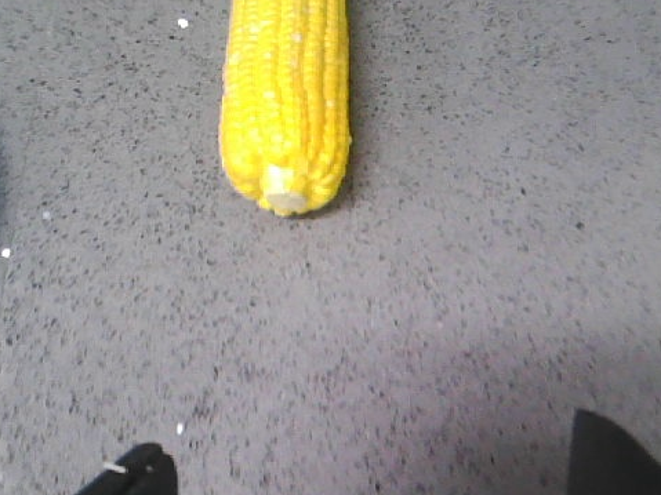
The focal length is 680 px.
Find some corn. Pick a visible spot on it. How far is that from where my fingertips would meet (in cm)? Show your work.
Where the fingertips would meet: at (381, 488), depth ≈ 11.7 cm
Corn: at (283, 138), depth ≈ 25.0 cm
Ahead = object depth - fingertip depth = 25.0 - 11.7 = 13.3 cm
Right of the fingertips ≈ -3.3 cm
Down from the fingertips ≈ -9.2 cm
Straight-line distance = √(ahead² + right² + down²) = √(13.3² + (-3.3)² + (-9.2)²) = 16.5 cm
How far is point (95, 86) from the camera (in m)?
0.313
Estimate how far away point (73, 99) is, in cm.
31.0
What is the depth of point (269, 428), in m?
0.259
